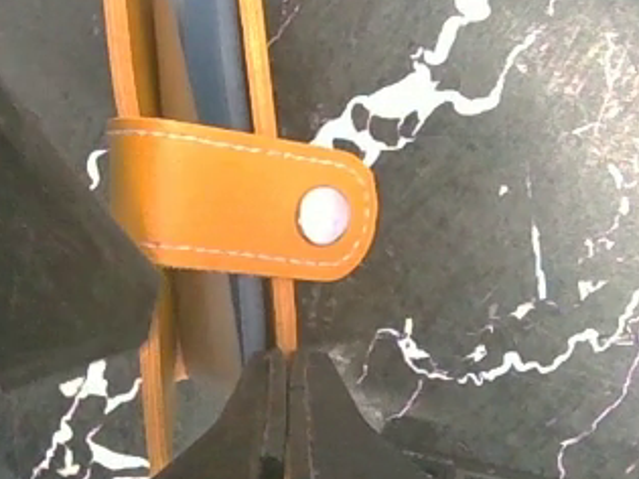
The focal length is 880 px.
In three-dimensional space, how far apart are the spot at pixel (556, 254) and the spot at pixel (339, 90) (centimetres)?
6.3cm
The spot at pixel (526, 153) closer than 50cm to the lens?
Yep
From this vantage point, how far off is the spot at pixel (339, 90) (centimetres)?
20.7cm
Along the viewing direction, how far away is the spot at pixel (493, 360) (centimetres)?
20.8cm
